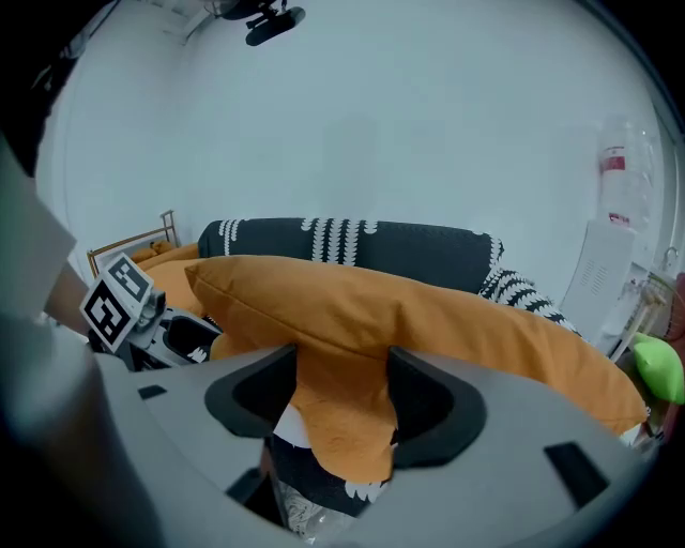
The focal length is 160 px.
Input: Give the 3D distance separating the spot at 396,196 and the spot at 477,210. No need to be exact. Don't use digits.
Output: thirty centimetres
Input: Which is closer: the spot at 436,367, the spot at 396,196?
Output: the spot at 436,367
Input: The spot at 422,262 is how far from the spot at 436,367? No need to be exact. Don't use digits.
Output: fifty-one centimetres
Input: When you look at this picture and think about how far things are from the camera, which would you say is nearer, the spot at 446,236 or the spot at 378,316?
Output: the spot at 378,316
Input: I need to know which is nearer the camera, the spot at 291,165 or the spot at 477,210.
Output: the spot at 477,210
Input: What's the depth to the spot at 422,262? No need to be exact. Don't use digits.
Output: fifty-one centimetres
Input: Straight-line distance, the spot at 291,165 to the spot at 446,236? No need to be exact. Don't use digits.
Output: sixty-eight centimetres
